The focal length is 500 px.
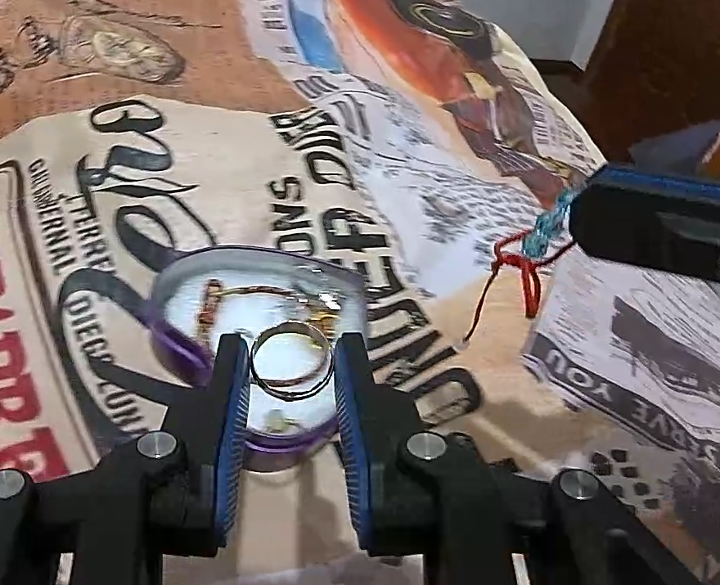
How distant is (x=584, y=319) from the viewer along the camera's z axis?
0.294m

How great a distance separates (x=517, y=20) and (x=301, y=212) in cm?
188.3

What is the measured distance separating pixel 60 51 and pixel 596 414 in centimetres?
50.1

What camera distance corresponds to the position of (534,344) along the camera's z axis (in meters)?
0.253

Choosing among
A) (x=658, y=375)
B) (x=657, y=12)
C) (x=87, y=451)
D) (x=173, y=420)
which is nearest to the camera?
(x=173, y=420)

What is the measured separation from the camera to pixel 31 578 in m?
0.054

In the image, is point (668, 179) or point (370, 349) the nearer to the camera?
point (668, 179)

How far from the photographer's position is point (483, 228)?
307mm

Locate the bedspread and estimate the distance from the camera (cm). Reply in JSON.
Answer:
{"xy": [456, 186], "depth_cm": 34.8}

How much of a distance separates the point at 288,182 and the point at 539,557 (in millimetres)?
255

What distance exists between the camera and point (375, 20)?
0.587 metres

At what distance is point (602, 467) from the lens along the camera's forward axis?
20.5 centimetres

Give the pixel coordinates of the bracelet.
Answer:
(547, 229)

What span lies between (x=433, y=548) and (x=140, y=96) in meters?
0.357

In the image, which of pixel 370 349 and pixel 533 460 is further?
pixel 370 349

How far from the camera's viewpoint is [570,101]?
1.894m

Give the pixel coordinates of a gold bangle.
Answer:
(293, 364)

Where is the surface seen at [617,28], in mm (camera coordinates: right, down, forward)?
(1146, -1064, 1730)

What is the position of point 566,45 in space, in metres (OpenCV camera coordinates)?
(0.980, -1.075, 1.955)

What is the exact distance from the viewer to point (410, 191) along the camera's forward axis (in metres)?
0.341
